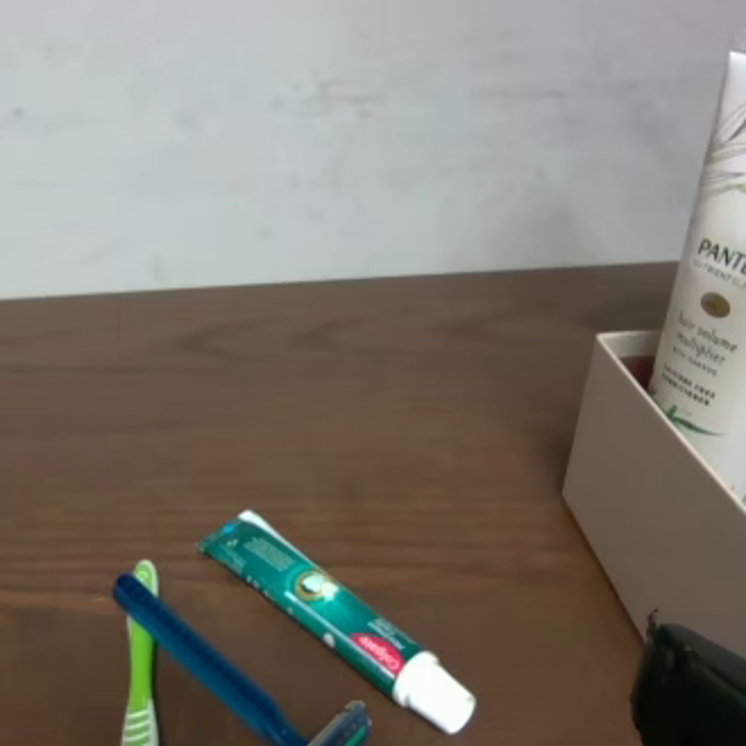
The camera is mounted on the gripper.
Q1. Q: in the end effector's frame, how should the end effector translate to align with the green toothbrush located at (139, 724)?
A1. Left 4.4 cm, then down 13.8 cm

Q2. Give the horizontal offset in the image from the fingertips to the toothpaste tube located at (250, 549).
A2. Left 0.8 cm

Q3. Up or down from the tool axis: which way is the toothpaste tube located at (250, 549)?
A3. Down

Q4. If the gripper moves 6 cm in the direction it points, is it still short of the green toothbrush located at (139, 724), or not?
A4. Yes

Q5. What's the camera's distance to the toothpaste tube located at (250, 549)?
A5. 32.9 cm

